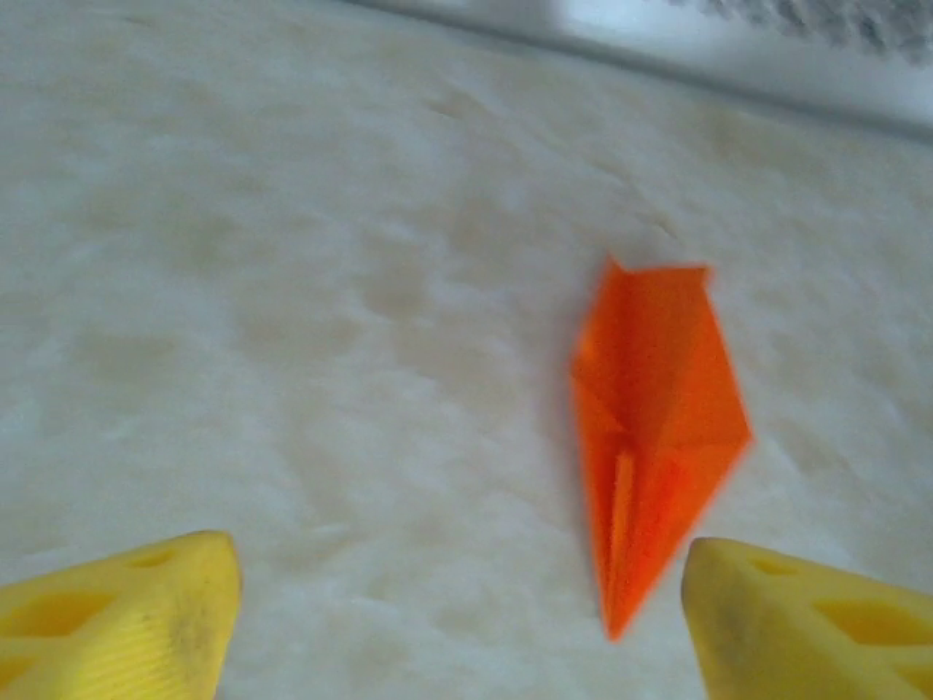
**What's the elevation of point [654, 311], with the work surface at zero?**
1.3 inches

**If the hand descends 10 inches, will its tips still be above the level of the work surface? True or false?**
false

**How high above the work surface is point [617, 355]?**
0.7 inches

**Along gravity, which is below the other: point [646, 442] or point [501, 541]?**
point [501, 541]

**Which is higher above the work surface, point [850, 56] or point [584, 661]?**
point [850, 56]

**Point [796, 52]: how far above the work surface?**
0.9 inches

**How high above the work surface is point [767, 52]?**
0.7 inches

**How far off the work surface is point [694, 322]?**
2.2 inches

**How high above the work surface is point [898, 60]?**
1.3 inches

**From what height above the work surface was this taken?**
12.0 inches

